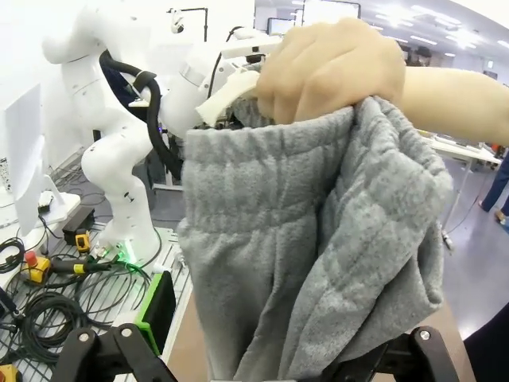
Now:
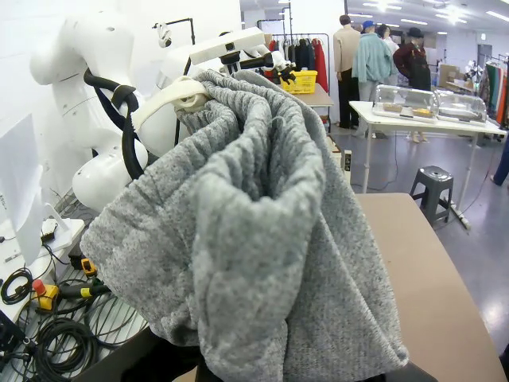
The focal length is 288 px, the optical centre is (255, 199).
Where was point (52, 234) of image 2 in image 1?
[48, 206]
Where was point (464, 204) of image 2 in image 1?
[450, 225]
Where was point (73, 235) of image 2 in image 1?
[68, 210]
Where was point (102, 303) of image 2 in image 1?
[93, 281]
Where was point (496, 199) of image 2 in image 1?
[482, 223]
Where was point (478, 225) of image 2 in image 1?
[461, 246]
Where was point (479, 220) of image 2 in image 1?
[463, 241]
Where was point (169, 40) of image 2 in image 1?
[181, 26]
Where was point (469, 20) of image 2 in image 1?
[479, 46]
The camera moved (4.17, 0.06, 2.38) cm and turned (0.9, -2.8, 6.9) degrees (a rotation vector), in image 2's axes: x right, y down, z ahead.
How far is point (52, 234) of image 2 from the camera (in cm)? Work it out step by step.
In image 1: (48, 206)
Lens distortion: too large to triangulate
Depth ~ 86.3 cm
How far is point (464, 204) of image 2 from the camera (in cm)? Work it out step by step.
In image 1: (450, 225)
Lens distortion: too large to triangulate
Depth ~ 225.1 cm
